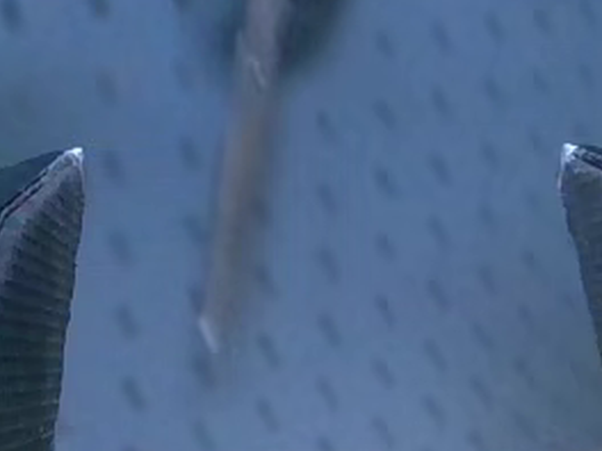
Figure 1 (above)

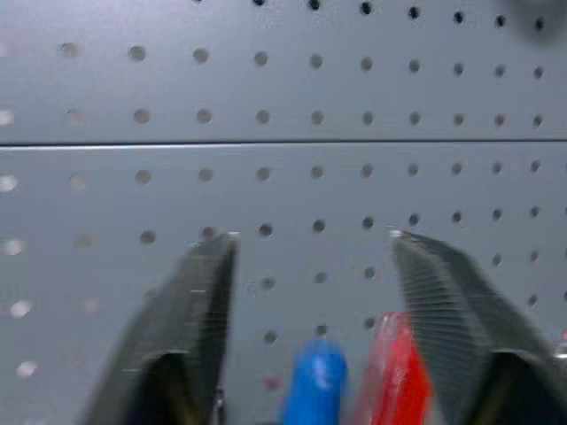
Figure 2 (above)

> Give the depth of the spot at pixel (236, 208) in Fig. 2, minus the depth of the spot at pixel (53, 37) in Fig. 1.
-80 millimetres
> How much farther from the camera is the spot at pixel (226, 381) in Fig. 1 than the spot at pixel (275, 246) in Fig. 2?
147 millimetres
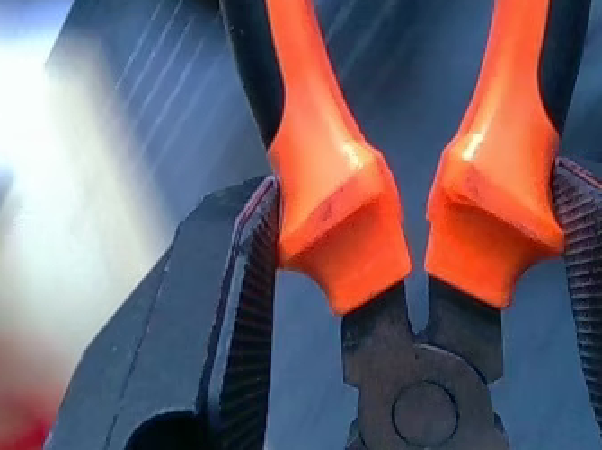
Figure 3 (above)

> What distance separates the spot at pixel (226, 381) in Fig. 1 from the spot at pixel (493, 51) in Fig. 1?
149 millimetres
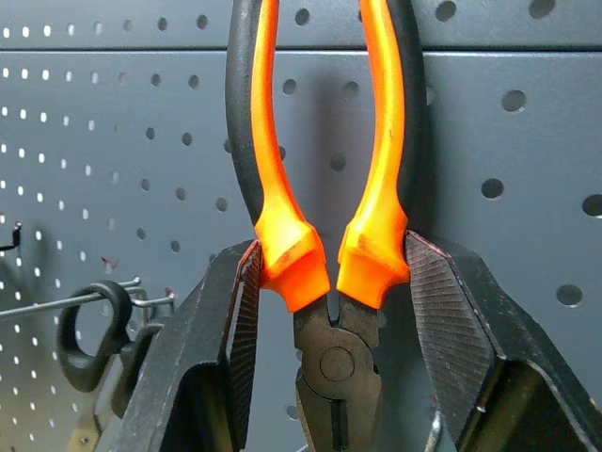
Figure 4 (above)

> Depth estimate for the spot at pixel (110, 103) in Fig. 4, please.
187 millimetres
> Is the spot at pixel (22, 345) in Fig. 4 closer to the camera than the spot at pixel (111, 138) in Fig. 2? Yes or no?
no
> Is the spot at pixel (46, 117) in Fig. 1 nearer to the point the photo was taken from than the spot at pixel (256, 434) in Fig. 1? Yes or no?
yes
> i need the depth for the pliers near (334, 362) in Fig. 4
95 millimetres
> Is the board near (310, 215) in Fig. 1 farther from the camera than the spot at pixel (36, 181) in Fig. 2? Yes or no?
yes
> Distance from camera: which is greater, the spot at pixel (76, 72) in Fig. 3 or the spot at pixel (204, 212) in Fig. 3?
the spot at pixel (76, 72) in Fig. 3
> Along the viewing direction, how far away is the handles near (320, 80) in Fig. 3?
94 millimetres
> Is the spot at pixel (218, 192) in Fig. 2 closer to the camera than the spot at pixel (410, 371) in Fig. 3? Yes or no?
no
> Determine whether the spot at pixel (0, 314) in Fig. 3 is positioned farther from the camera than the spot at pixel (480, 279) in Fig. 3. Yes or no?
yes
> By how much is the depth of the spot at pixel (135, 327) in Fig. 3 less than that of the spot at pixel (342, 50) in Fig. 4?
58 millimetres
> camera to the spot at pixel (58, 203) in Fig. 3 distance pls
427 millimetres
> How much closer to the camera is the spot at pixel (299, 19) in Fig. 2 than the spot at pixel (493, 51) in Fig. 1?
168 millimetres
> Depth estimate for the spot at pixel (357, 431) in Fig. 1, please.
348 millimetres
